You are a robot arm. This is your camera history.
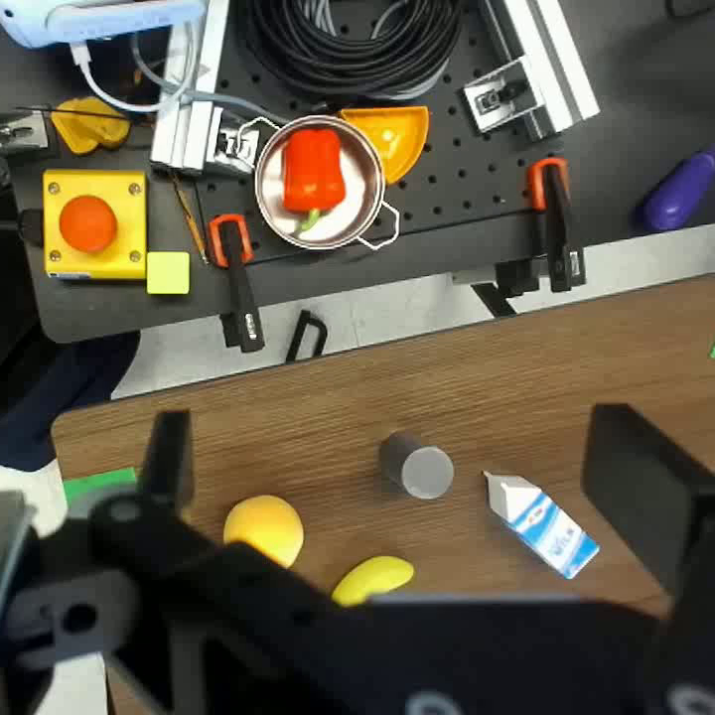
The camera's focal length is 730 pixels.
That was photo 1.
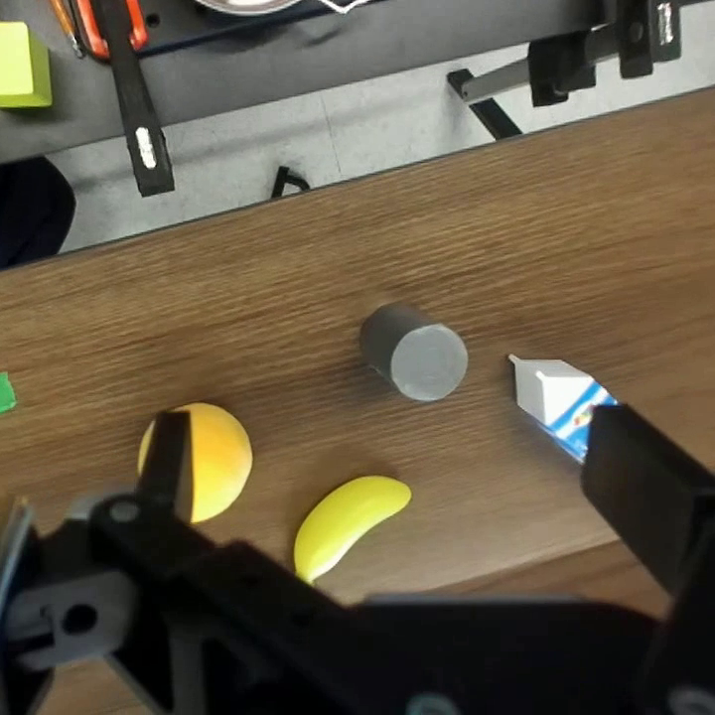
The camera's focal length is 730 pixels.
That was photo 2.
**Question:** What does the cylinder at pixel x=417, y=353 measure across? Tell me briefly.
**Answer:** 4.1 cm wide.

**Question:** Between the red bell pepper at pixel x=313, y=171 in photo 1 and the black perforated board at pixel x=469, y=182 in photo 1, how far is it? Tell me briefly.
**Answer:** I'd say 14.5 cm.

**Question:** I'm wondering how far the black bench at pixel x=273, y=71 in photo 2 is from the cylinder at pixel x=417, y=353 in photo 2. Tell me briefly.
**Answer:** roughly 17.3 cm

